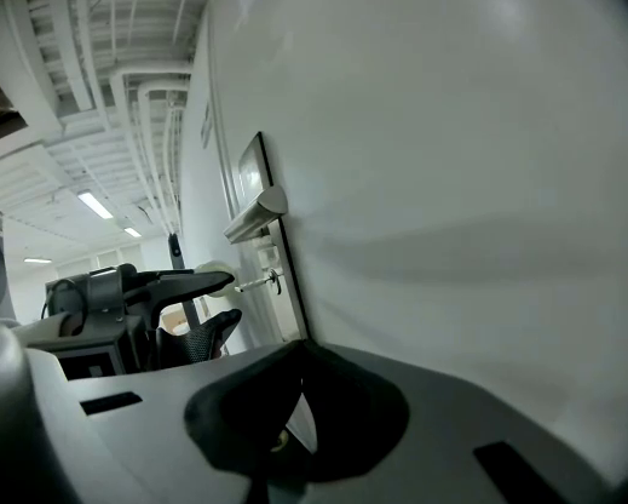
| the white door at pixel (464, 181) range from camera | 8.2 centimetres |
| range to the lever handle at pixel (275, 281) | 25.4 centimetres |
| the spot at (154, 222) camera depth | 326.2 centimetres |
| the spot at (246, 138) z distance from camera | 24.9 centimetres |
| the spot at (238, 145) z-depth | 27.2 centimetres |
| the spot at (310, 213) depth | 18.4 centimetres |
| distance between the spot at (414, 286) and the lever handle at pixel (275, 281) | 18.5 centimetres |
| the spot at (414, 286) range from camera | 12.0 centimetres |
